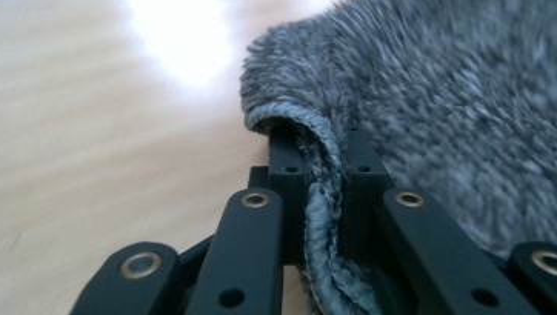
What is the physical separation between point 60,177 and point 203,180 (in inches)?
3.33

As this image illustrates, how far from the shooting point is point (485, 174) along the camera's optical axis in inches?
5.80

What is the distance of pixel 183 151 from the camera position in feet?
0.717

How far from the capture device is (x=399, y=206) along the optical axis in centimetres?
7.3

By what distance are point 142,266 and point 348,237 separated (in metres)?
0.050

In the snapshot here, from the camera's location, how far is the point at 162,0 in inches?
13.42

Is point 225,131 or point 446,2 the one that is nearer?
point 446,2

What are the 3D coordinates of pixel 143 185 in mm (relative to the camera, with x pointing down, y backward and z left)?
(16, -201, 80)

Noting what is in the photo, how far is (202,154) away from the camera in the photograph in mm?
217

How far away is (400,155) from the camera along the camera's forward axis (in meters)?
0.162

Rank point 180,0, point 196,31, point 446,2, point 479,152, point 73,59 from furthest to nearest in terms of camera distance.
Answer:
point 180,0
point 196,31
point 73,59
point 446,2
point 479,152

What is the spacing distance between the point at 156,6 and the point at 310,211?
32.0cm

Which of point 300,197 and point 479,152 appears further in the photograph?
point 479,152

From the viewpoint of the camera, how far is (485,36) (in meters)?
0.173

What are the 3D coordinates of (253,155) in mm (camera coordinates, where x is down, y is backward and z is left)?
(-1, -218, 16)

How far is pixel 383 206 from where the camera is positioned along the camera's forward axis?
7.4 centimetres

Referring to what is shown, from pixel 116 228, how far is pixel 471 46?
0.215 m
